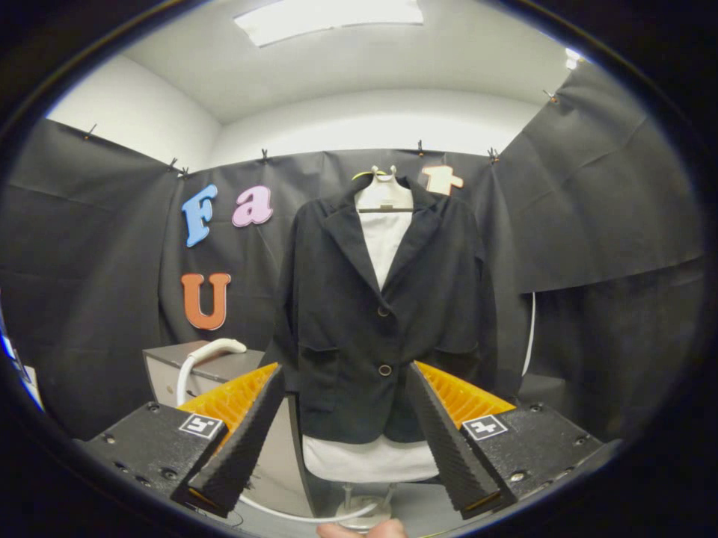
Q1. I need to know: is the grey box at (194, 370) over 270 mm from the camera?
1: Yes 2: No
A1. 1

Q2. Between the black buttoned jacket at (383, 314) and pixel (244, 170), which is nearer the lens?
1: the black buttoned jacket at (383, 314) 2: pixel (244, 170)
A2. 1

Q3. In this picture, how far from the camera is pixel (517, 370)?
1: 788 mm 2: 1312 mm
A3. 1

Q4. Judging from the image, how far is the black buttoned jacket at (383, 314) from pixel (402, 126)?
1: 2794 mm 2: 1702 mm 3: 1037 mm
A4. 2

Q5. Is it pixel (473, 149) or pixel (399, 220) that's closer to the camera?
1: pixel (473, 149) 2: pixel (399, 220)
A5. 2

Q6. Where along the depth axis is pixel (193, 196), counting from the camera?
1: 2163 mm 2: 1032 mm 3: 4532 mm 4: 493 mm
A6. 2

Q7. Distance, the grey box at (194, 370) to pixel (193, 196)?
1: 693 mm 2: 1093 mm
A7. 2

